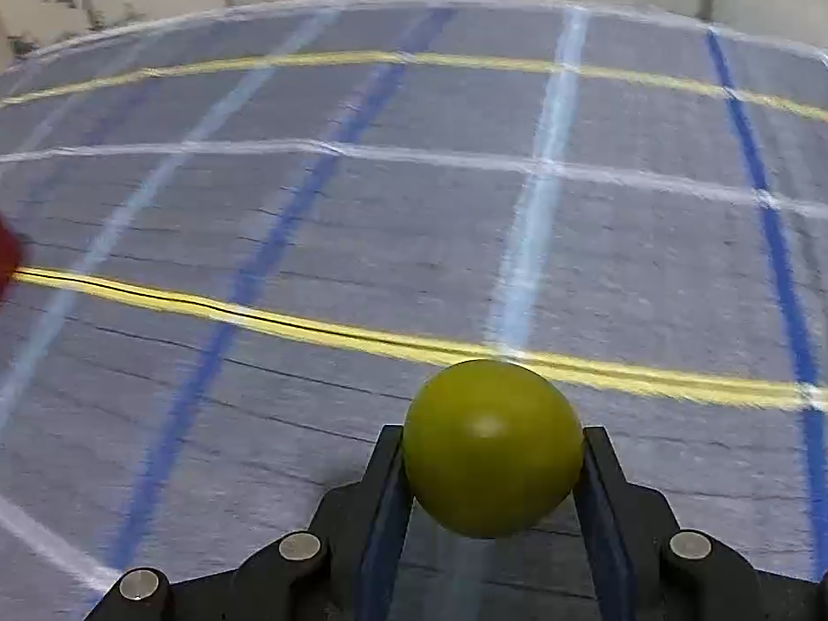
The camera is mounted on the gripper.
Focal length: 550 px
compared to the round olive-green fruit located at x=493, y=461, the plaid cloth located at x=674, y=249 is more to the right in this shot.
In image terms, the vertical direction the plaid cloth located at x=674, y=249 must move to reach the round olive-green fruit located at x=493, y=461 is down.
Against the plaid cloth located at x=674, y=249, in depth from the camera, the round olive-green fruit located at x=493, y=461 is closer.
